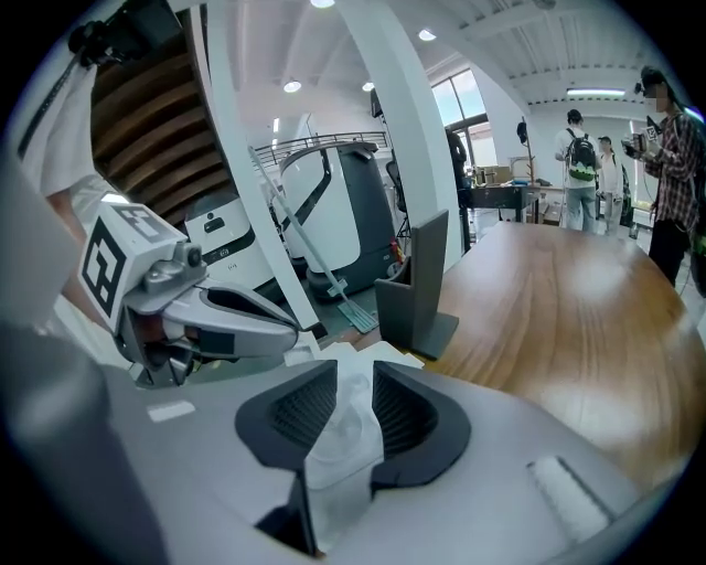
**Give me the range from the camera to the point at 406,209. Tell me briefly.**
Somewhere near 0.962 meters.

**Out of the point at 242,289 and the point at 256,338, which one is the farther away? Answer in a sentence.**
The point at 242,289 is further away.

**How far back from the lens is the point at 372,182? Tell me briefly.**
1.008 meters.

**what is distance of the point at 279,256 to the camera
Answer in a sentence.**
I'd estimate 0.699 meters.

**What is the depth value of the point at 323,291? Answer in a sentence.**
It's 1.164 meters away.

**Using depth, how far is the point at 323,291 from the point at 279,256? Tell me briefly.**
Just about 0.514 meters.

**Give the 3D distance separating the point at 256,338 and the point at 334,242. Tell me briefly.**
Looks like 0.980 meters.

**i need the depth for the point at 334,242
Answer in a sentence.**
Its depth is about 1.044 meters.

